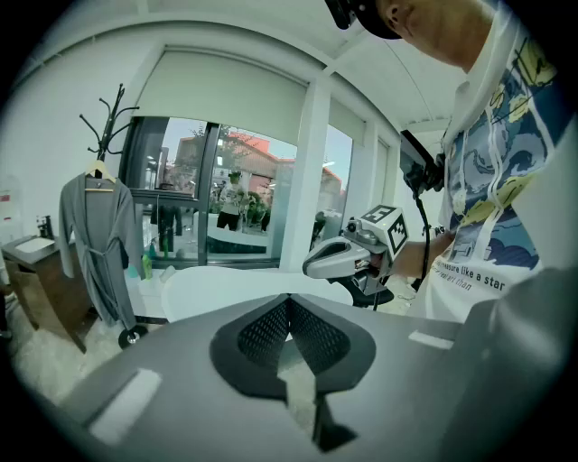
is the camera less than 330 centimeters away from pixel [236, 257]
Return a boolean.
true
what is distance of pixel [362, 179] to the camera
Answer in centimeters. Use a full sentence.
Relative to the camera, pixel [362, 179] sits at a depth of 182.9 centimeters.
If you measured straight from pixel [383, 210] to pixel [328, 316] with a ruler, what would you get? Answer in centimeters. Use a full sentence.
The direct distance between pixel [383, 210] and pixel [328, 316] works out to 22.5 centimeters.
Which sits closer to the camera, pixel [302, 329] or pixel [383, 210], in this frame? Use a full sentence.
Pixel [302, 329] and pixel [383, 210] differ in depth, and the closer of them is pixel [302, 329].
